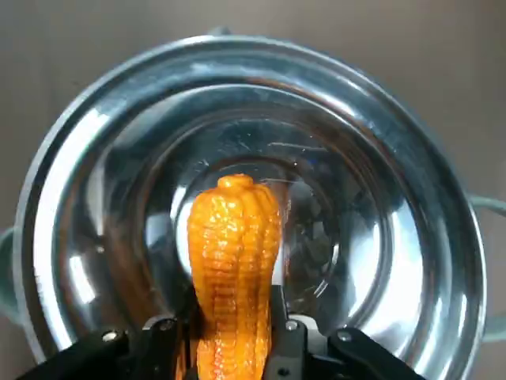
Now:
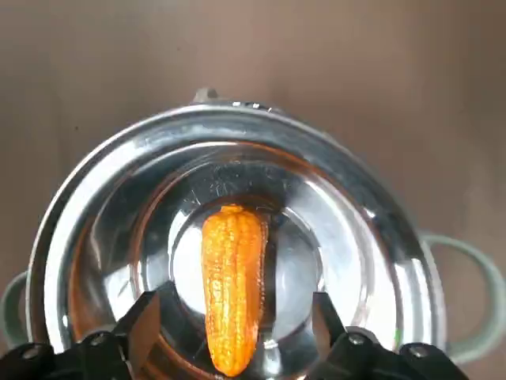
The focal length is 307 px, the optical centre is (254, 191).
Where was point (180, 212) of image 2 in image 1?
[186, 173]
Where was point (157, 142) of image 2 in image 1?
[164, 83]
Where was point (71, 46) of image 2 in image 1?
out of view
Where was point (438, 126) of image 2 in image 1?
[467, 90]
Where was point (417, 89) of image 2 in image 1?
[446, 49]
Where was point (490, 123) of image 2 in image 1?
out of view
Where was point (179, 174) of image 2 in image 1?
[186, 129]
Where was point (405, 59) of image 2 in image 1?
[437, 15]
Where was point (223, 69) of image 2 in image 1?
[235, 22]
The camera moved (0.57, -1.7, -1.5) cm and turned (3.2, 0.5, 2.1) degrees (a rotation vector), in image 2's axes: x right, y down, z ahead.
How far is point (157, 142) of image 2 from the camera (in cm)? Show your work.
Match in image 1: (164, 83)
Lens distortion: small
Corrected for the turn = (164, 83) rotated by (-3.2, -0.5, -2.1) degrees = (159, 105)
Parallax in y = 105 - 142 = -37 px
Pixels from centre = 105 - 191 = -86 px
Depth = (focal length · move down - pixels from centre · move ahead) / parallax = (307 · (-1.7) - (-86) · (-1.5)) / (-37) = (-521.9 - 129) / (-37) = -650.9 / (-37) = 17.6 cm
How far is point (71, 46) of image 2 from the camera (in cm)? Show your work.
Match in image 1: out of view, so can't triangulate
Estimated depth ≈ 32.2 cm
